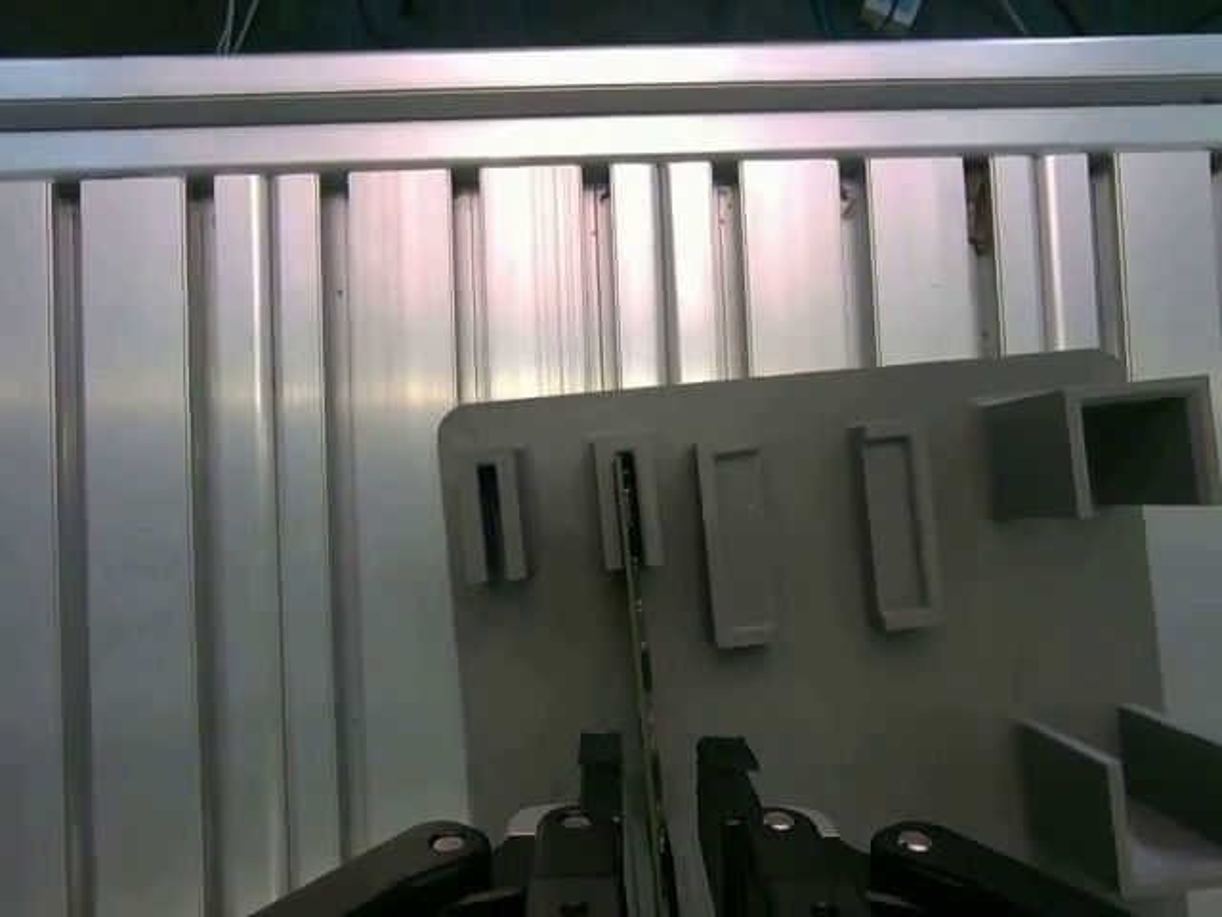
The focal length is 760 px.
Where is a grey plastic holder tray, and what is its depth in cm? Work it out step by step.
Location: (850, 619)
Edge pixels: (463, 674), (1152, 617)
Apparent size = √((1152 - 463)² + (674 - 617)²) = 691 px
Real size ≈ 20.5 cm
Distance = focal length · real size / apparent size = 760 · 20.5 / 691 = 22.5 cm
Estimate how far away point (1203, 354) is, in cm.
23.4
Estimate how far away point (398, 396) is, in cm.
22.6
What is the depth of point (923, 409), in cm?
22.3
